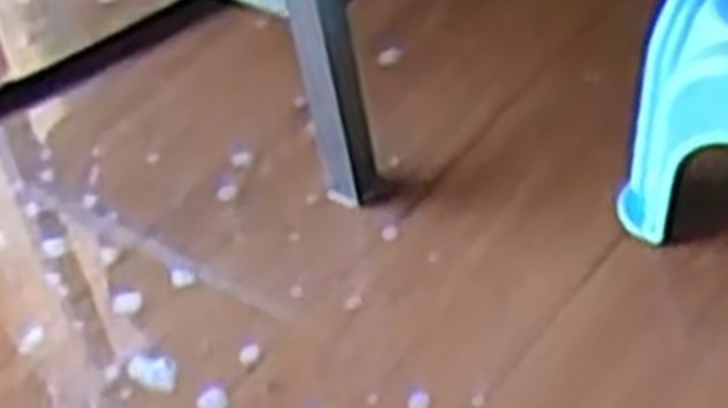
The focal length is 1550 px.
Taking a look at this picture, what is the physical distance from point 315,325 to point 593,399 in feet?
0.667

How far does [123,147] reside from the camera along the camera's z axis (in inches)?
48.34

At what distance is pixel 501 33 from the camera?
1.378 m

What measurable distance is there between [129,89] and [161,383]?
297 mm

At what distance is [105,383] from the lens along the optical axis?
107.9 centimetres

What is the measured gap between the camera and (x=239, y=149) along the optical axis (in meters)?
1.228

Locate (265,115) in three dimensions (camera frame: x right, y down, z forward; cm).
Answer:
(-7.7, -7.0, 124.0)

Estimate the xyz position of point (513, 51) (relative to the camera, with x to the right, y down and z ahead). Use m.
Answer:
(0.131, -0.135, 1.360)

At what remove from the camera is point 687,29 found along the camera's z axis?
3.415ft

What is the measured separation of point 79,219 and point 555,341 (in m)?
0.378

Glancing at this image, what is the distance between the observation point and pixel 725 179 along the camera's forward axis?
110.9 centimetres

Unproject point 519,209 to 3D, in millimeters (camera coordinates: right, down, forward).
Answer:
(116, 4, 1154)

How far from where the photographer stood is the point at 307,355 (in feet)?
3.559

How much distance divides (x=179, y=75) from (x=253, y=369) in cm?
31.0

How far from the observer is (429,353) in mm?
1069

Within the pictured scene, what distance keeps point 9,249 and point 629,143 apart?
0.461m

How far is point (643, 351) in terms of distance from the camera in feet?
3.516

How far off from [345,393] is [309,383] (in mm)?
31
